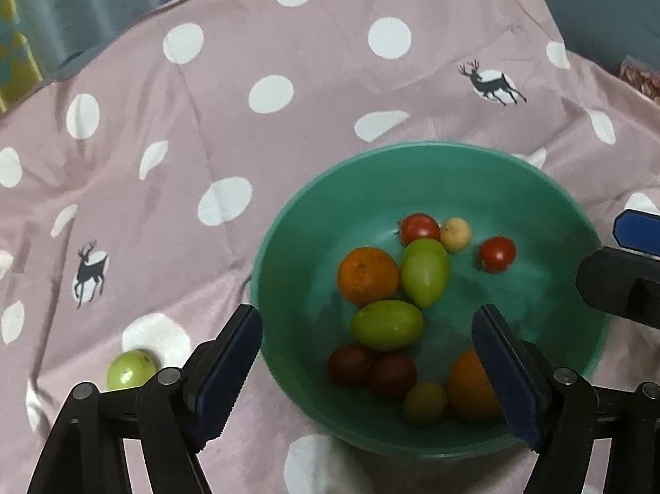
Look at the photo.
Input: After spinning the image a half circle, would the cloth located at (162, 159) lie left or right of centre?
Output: right
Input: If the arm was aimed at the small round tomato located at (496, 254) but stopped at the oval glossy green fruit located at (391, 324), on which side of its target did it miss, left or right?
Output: left
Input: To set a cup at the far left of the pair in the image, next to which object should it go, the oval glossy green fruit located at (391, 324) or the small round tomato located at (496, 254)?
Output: the oval glossy green fruit
